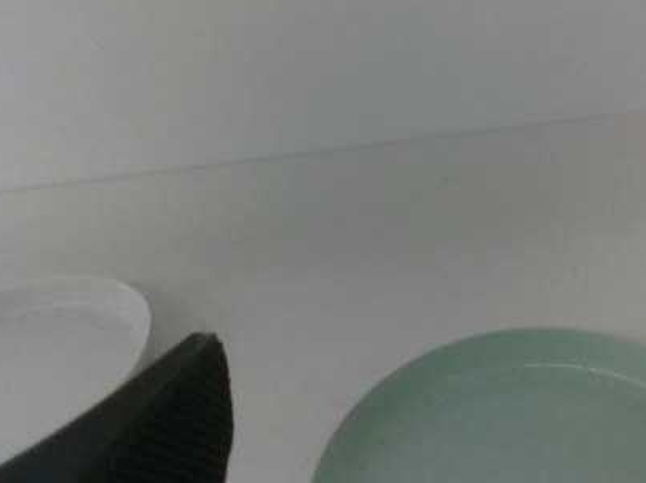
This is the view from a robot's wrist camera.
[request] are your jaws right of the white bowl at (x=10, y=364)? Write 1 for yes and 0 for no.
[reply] 1
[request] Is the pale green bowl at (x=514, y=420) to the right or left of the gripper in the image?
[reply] right
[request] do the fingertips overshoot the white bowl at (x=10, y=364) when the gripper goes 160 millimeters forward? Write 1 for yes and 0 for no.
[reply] 0
